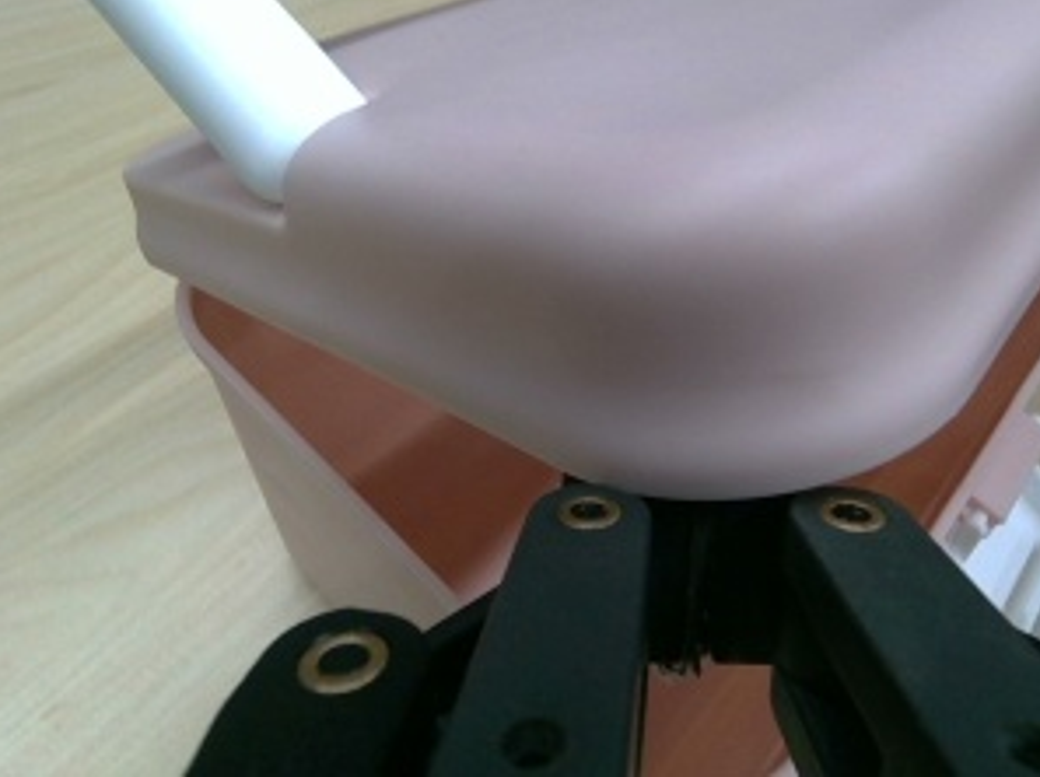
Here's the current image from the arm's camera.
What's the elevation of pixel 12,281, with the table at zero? 0.0 in
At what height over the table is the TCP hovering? 6.5 in
